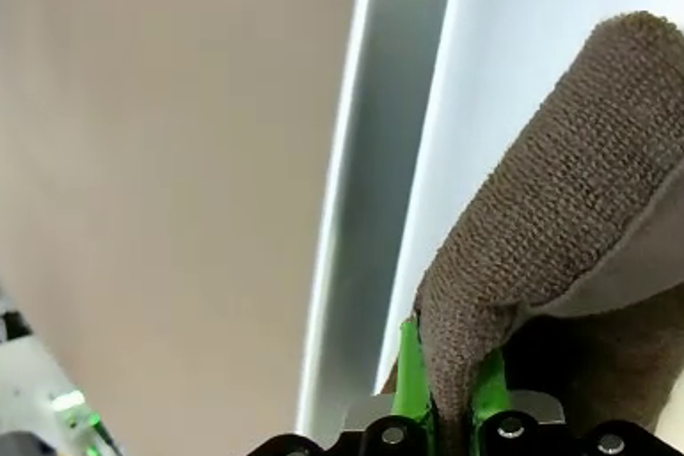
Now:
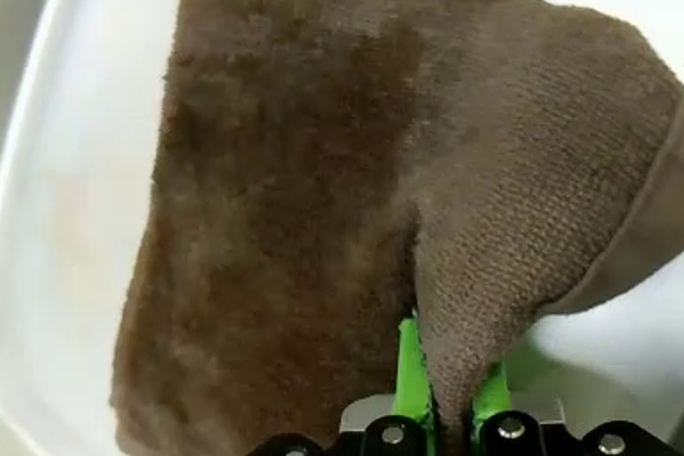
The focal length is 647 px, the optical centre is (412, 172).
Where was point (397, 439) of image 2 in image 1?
on the gripper
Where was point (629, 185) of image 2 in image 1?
moved
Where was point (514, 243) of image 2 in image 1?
moved
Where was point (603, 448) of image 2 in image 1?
on the gripper
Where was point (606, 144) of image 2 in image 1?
moved
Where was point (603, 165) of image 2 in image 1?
moved
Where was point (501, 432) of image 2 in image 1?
on the gripper
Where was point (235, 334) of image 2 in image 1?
out of view
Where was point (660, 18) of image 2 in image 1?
out of view
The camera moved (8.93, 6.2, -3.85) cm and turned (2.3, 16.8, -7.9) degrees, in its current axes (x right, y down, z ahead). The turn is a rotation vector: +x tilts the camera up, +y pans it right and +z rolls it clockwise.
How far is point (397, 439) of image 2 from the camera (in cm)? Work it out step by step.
In image 1: it moves with the camera, so can't triangulate
Depth by eye ≈ 9.9 cm
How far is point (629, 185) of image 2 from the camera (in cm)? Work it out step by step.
In image 1: it moved, so can't triangulate
Depth by eye ≈ 11.2 cm
